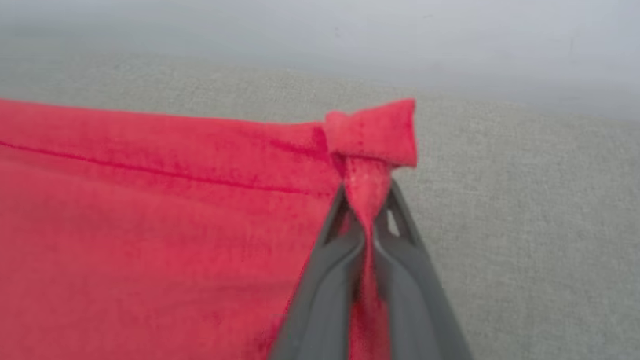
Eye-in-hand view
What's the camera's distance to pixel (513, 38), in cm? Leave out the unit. 39.9
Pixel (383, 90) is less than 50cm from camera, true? yes
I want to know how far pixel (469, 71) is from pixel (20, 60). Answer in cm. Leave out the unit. 50.4
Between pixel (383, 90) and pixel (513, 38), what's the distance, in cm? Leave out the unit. 18.5
